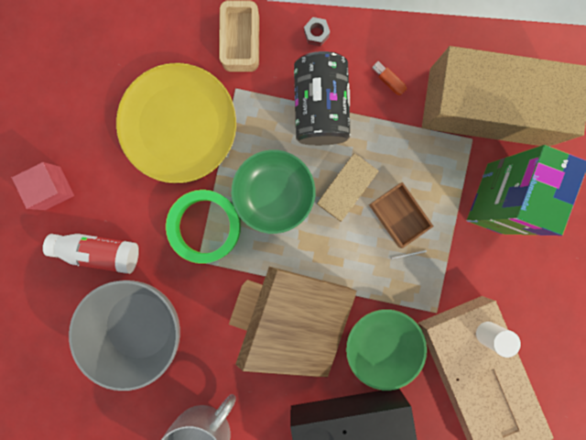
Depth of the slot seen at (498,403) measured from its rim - 0.2 inches
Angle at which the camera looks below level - 89°
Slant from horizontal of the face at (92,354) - 70°
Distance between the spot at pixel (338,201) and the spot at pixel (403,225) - 4.0 inches
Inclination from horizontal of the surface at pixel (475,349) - 0°
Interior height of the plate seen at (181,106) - 0.6 inches
